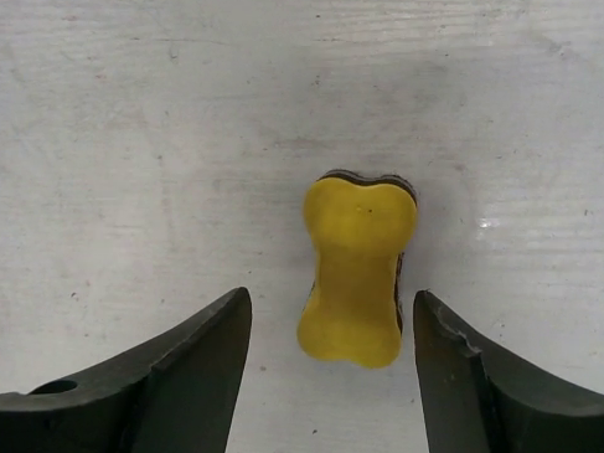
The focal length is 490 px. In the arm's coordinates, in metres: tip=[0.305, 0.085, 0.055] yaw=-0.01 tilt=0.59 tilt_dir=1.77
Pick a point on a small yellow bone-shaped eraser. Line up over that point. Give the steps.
Small yellow bone-shaped eraser: pixel (355, 269)
Spot straight below the gripper: (344, 269)
Gap right in the picture ~ 0.004 m
Gap up in the picture ~ 0.000 m
Picture right, in the arm's axes = (cos(yaw), sin(yaw)) = (cos(-0.01), sin(-0.01)) = (1.000, -0.010)
Picture up, in the arm's axes = (-sin(yaw), cos(yaw)) = (0.010, 1.000)
Move = gap right * picture right + gap up * picture up = 0.004 * (1.000, -0.010) + 0.000 * (0.010, 1.000) = (0.004, 0.000) m
Target = tip + move = (0.305, 0.085) + (0.004, 0.000) = (0.309, 0.085) m
Length of the move = sqrt(0.004**2 + 0.000**2) = 0.004 m
Lined up to begin with (within 0.02 m)? 0.004 < 0.02, so yes
